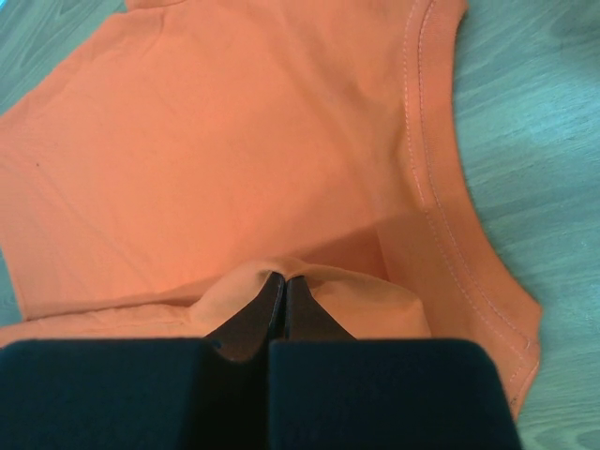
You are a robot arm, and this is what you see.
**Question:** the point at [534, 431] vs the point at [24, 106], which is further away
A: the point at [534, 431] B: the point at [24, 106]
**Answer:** B

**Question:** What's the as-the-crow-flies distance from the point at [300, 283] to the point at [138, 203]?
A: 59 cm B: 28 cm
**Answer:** B

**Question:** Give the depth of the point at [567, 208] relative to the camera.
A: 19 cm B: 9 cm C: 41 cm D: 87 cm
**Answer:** A

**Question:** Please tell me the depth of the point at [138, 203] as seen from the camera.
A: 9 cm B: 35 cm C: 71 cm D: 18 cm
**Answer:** B

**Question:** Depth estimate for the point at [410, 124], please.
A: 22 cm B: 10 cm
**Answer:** A

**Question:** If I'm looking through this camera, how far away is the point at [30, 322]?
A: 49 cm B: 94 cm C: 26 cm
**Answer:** A

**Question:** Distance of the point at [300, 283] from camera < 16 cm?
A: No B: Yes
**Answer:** B

